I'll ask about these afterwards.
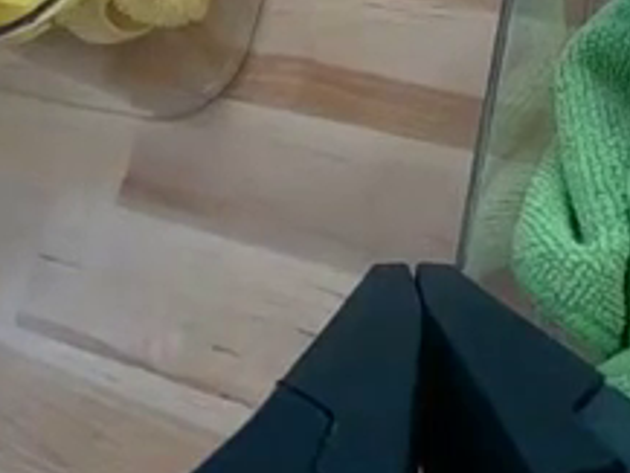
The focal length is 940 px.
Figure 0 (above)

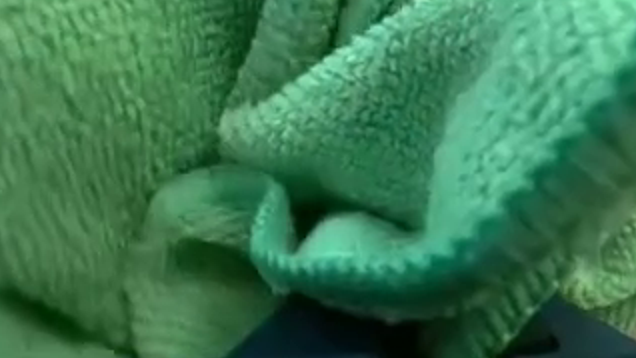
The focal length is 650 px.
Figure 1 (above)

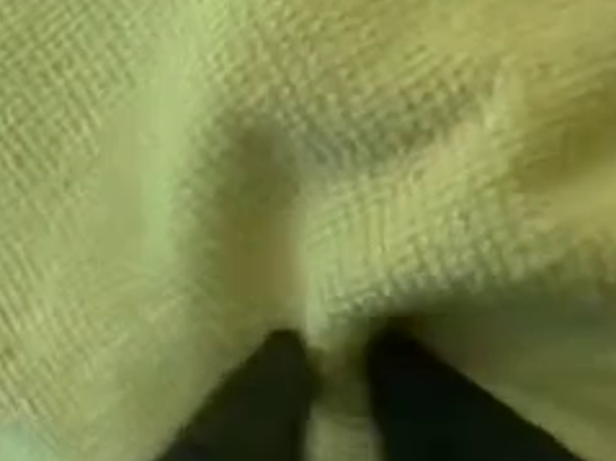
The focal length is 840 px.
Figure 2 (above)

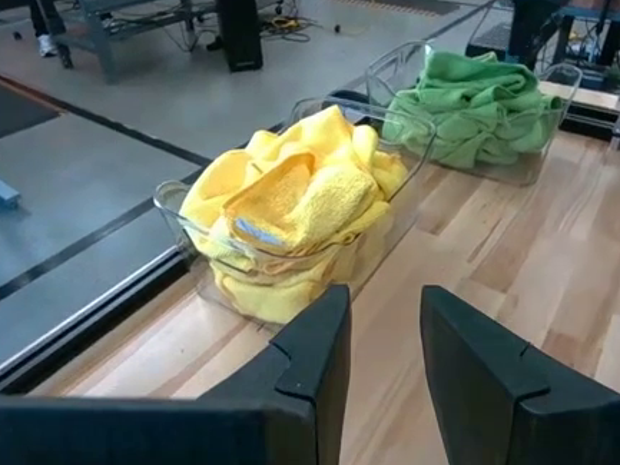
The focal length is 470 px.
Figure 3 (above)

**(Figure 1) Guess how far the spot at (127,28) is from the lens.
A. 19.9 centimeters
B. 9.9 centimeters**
B. 9.9 centimeters

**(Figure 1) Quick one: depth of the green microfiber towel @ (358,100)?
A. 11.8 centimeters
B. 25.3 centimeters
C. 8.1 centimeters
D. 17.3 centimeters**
C. 8.1 centimeters

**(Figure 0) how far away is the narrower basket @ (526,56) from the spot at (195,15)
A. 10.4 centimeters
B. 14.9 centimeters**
A. 10.4 centimeters

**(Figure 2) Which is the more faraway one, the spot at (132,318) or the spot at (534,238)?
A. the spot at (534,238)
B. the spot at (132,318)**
B. the spot at (132,318)

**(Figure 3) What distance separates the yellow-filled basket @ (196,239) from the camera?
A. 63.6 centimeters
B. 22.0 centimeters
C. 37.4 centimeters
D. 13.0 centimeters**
C. 37.4 centimeters

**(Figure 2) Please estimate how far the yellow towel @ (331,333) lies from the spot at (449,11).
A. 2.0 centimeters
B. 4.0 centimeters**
B. 4.0 centimeters

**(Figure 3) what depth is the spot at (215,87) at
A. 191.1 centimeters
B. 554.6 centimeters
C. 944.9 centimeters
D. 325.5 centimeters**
D. 325.5 centimeters

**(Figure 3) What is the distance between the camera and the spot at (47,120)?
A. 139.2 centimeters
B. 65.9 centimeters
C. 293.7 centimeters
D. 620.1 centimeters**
C. 293.7 centimeters

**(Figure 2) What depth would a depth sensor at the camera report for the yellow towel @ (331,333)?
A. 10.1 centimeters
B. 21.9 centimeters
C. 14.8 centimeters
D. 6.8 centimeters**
A. 10.1 centimeters

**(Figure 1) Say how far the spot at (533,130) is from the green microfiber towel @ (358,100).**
2.5 centimeters

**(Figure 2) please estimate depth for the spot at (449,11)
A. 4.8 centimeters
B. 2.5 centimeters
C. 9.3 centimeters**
C. 9.3 centimeters

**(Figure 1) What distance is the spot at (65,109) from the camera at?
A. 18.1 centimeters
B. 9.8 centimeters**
B. 9.8 centimeters

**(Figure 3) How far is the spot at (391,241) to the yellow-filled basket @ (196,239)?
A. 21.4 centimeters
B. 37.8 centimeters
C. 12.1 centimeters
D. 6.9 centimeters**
A. 21.4 centimeters

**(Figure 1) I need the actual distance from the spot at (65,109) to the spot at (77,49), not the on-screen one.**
0.9 centimeters

